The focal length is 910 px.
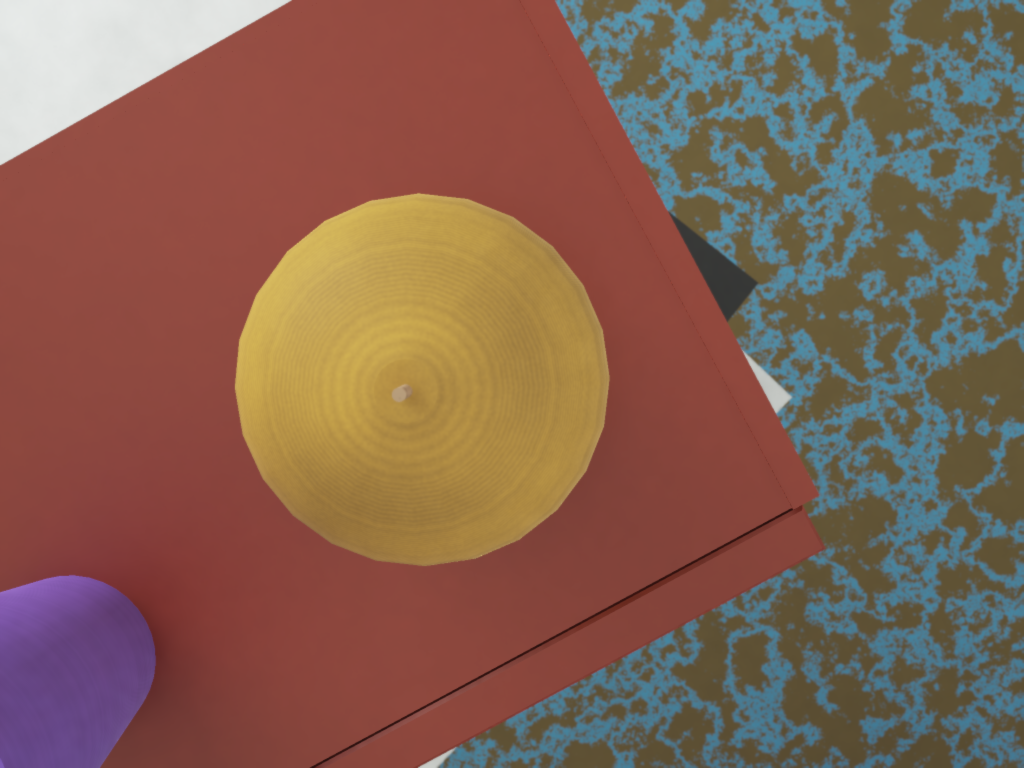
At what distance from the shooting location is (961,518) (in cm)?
160.2

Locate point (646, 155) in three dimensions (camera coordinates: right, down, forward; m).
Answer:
(0.231, -0.393, 1.568)

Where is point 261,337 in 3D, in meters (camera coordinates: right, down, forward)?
(-0.051, -0.009, 0.184)

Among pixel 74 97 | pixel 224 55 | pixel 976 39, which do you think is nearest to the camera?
pixel 224 55

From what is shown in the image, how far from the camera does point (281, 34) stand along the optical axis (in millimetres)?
244

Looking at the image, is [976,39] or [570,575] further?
[976,39]

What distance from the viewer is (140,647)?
0.796ft

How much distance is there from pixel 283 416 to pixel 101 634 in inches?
3.62

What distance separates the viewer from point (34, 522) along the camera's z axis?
0.25 metres

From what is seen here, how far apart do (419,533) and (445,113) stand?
0.394 feet

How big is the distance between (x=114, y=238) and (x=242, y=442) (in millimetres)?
65

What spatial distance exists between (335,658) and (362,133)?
0.14 meters

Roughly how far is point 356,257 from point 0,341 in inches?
5.14

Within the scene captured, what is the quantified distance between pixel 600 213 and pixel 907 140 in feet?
4.98

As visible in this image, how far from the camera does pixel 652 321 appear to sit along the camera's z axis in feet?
0.81

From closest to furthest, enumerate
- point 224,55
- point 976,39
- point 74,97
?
point 224,55, point 74,97, point 976,39

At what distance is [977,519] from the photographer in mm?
1602

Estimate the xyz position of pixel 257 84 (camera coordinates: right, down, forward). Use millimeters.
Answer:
(-68, -80, 245)

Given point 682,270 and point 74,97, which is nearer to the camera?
point 682,270

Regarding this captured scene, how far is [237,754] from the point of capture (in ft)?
0.84

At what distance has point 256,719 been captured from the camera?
255 mm

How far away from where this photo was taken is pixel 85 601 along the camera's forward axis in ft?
0.77
